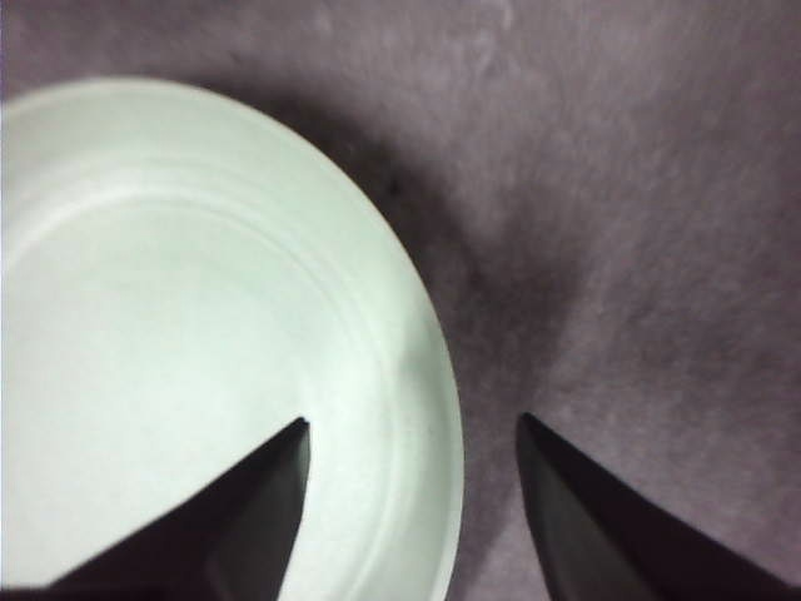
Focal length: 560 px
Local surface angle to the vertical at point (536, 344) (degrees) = 90
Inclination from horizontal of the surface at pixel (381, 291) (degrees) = 44
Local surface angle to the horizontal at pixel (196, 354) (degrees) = 2
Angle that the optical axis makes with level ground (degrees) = 77
